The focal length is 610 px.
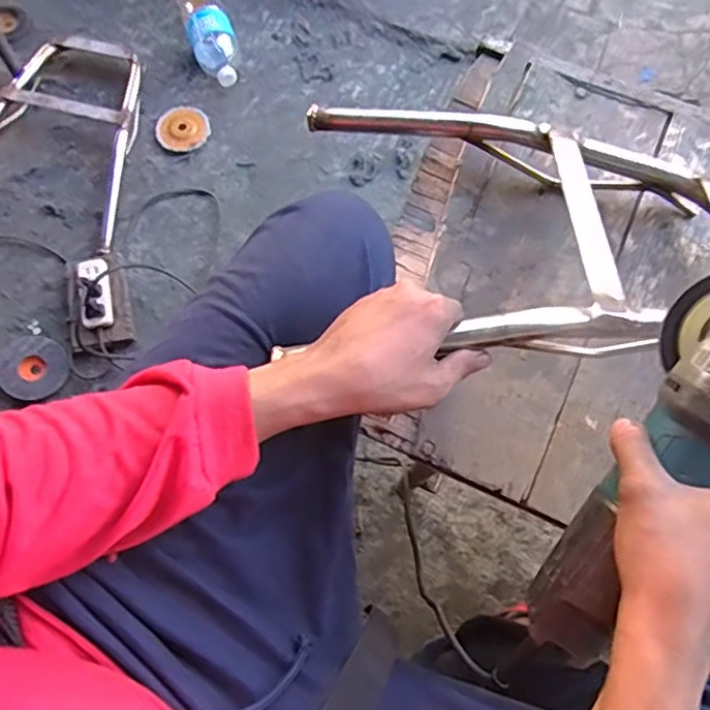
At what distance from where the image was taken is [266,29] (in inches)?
44.33

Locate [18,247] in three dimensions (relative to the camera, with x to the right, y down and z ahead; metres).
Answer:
(-0.564, -0.180, 1.016)

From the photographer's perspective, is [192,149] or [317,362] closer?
[317,362]

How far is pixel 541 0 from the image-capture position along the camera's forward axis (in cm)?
111.2

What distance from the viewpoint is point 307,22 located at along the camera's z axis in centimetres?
112.3

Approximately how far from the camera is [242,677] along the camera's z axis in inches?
15.05

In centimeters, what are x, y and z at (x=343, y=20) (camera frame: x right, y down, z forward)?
(-2.1, -61.5, 111.9)

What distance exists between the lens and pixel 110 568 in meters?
0.368

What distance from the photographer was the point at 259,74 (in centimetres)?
109.8

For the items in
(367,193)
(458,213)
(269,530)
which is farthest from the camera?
(367,193)

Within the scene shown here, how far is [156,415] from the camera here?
1.145 ft

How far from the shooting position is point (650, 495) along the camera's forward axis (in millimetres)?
335

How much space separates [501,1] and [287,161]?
0.500 metres

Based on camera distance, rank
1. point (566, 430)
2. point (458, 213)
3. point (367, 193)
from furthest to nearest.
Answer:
point (367, 193)
point (458, 213)
point (566, 430)

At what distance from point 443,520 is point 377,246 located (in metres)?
0.537

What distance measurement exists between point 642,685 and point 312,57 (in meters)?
1.084

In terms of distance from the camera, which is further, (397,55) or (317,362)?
(397,55)

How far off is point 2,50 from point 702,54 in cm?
122.8

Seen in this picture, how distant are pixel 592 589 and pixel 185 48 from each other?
1150mm

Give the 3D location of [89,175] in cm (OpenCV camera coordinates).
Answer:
(-45.6, -30.9, 104.3)

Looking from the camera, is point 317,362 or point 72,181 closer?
point 317,362

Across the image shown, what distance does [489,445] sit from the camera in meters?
0.512

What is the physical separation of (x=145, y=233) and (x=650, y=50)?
3.103 feet
